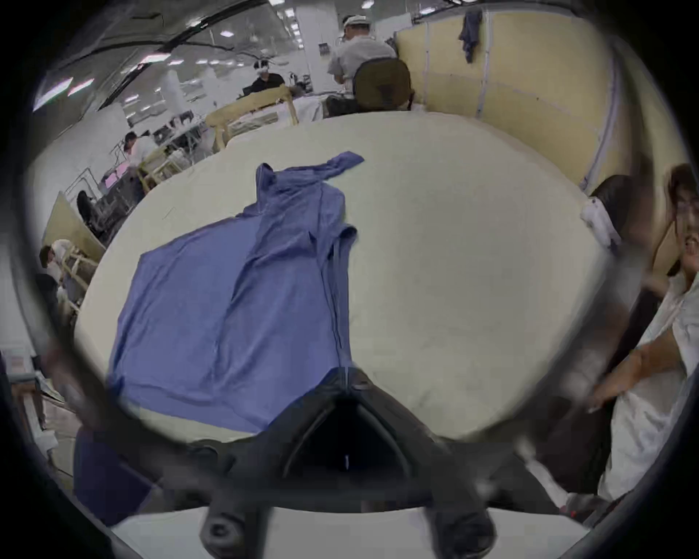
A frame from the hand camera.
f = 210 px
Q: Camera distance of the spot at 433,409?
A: 0.166 meters.
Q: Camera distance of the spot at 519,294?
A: 0.217 meters.
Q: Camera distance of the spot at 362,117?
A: 0.751 meters.
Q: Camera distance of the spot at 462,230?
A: 0.289 meters.
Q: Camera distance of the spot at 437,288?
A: 0.240 meters.
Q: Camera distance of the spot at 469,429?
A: 0.147 meters.
